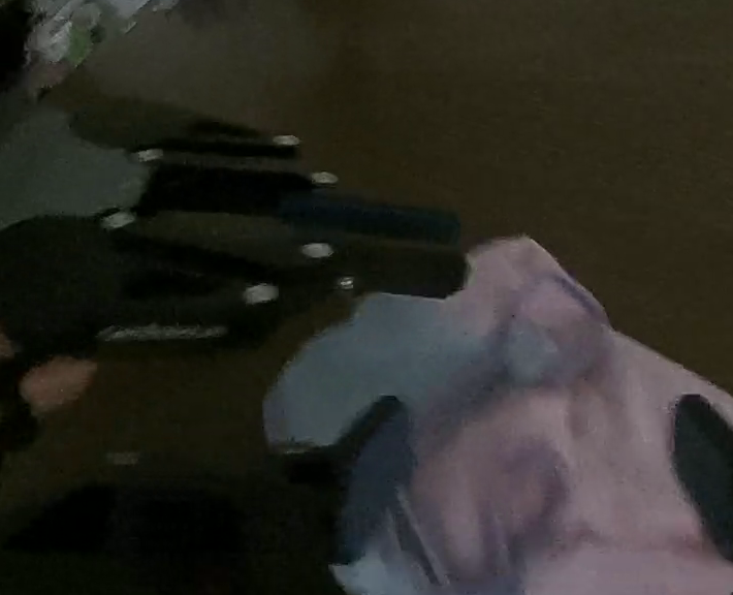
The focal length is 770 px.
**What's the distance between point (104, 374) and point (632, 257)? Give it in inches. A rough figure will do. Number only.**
12

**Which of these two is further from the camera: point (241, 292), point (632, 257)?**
point (632, 257)

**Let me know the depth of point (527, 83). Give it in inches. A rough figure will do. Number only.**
16

